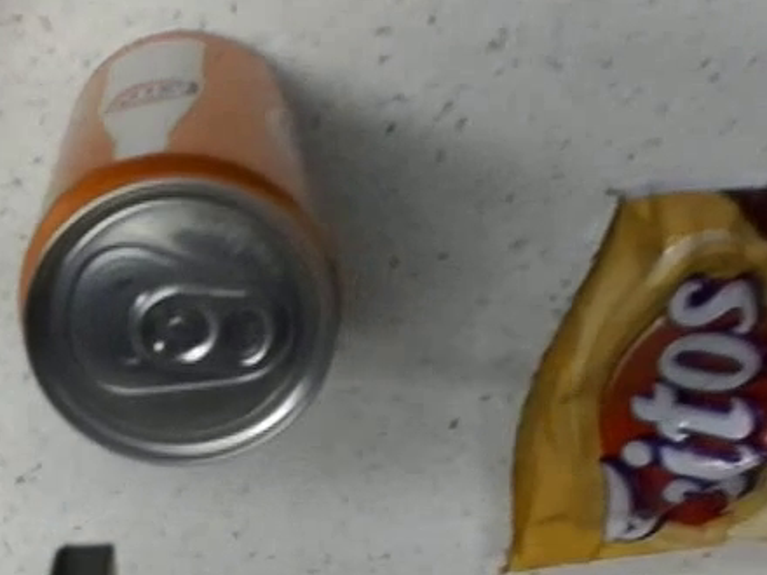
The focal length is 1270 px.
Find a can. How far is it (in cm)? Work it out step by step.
Location: (182, 274)
Endpoints: (21, 296), (310, 209)
Span in pixels = sqrt((310 - 21)^2 + (296 - 209)^2) = 302 px
Physical span: about 4.8 cm
Depth = focal length * physical span / span in pixels = 1270 * 4.8 / 302 = 20.2 cm
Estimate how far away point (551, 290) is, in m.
0.328
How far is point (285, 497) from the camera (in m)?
0.359
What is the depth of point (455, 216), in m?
0.318
